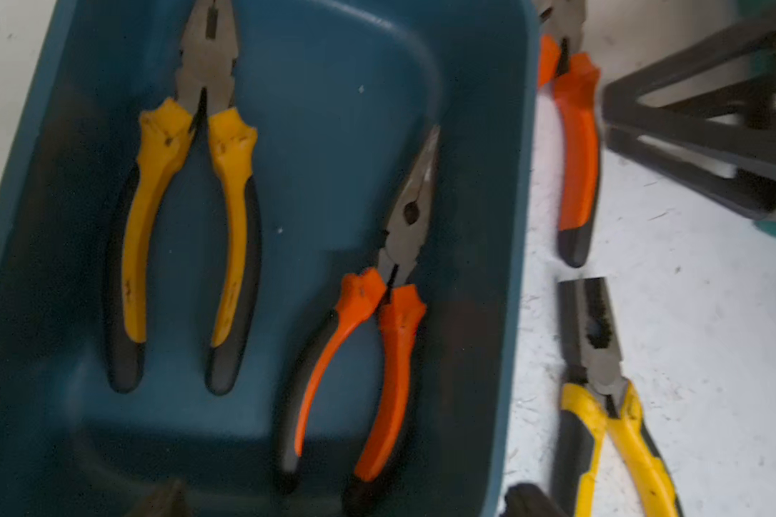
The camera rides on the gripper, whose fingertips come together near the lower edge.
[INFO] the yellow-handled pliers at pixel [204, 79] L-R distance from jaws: 6.0 cm left
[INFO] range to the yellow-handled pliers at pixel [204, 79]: 20.0 cm
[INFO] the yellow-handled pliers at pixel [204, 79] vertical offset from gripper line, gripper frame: 5.2 cm up
